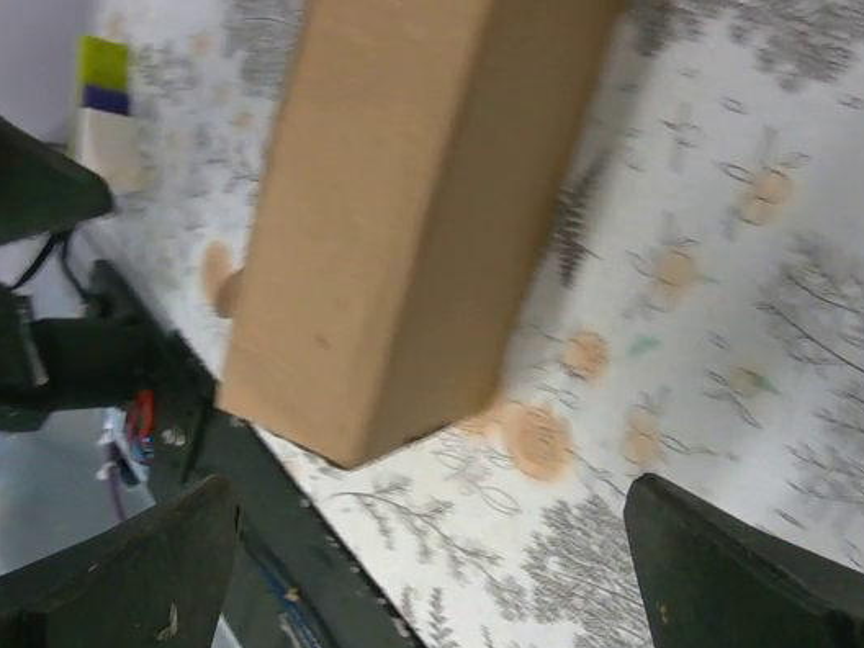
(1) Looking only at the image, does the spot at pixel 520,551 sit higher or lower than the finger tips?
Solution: Lower.
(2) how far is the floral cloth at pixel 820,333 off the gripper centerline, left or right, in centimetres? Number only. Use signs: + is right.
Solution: +11.0
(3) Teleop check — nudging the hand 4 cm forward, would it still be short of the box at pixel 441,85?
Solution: Yes.
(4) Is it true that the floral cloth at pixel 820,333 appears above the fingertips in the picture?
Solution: Yes.
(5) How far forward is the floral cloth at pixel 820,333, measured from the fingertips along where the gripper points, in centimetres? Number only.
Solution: 6.0
